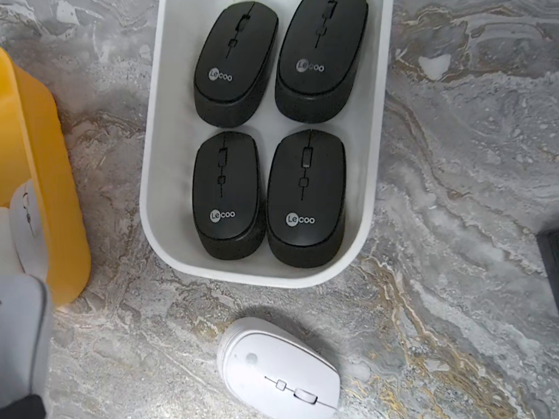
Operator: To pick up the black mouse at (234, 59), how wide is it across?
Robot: 5.9cm
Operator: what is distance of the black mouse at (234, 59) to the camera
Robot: 29.9cm
